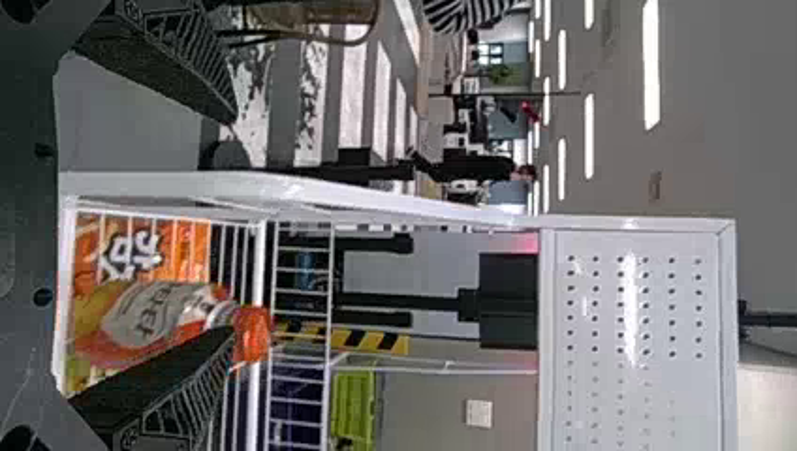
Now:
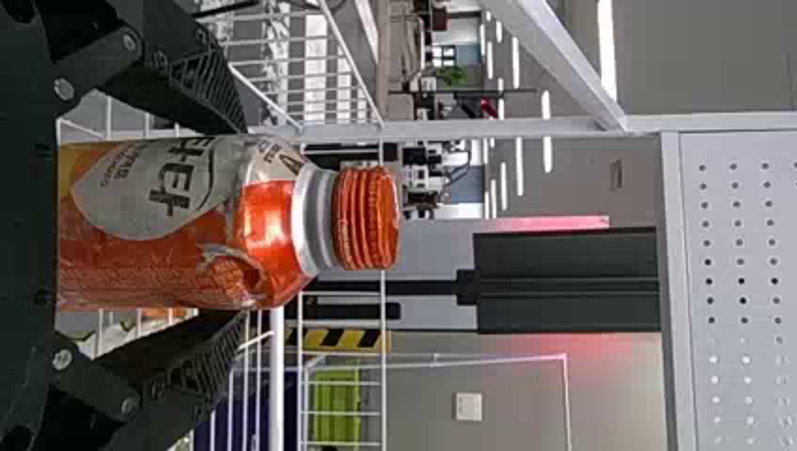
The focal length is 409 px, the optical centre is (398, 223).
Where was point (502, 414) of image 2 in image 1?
[511, 422]
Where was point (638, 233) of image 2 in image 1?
hidden
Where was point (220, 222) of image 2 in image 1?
[162, 344]
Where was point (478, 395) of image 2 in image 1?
[488, 403]
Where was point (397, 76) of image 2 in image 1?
[439, 77]
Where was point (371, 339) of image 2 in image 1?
[389, 342]
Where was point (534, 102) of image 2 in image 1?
[578, 105]
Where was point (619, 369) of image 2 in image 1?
hidden
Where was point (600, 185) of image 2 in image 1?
[639, 195]
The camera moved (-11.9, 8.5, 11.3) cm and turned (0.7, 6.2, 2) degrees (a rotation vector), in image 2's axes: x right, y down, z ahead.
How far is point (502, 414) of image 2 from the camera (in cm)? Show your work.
Same point in image 1: (511, 422)
Lens distortion: small
With the camera's turn undone = (511, 422) rotated by (-0.7, -6.2, -2) degrees = (472, 420)
Disparity in x = 472 - 502 = -30 px
Pixels from centre = 472 - 398 = 74 px
Depth = (focal length * move right - pixels from centre * move ahead) / disparity = (409 * (-11.9) - 74 * 11.3) / (-30) = (-4867.1 - 836.2) / (-30) = -5703.3 / (-30) = 190.1 cm
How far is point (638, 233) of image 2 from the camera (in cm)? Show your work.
Same point in image 1: hidden, so can't triangulate
Estimated depth ≈ 127.1 cm
